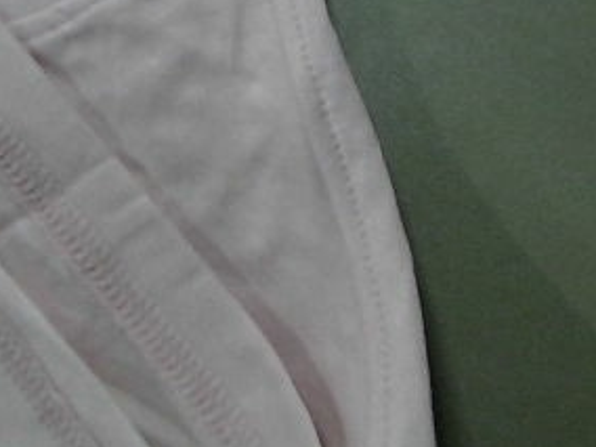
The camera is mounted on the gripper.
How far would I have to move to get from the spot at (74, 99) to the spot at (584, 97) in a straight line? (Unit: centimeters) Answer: ~9.5 cm
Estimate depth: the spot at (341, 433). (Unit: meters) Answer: ~0.177 m
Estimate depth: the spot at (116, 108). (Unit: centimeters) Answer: ~18.2 cm
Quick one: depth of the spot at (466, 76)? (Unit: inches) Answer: ~7.0 in
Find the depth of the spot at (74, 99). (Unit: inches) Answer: ~7.2 in
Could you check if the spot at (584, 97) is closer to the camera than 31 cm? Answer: yep
